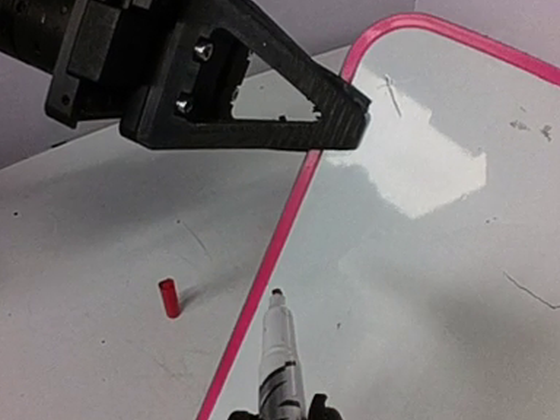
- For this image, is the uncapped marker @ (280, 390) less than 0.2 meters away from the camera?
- yes
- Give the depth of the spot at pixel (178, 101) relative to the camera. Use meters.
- 0.179 meters
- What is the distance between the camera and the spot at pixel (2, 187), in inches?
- 19.1 inches
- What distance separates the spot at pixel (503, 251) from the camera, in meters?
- 0.165 meters
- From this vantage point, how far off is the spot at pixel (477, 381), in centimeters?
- 17.4 centimeters
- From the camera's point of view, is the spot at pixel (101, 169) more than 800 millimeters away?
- no
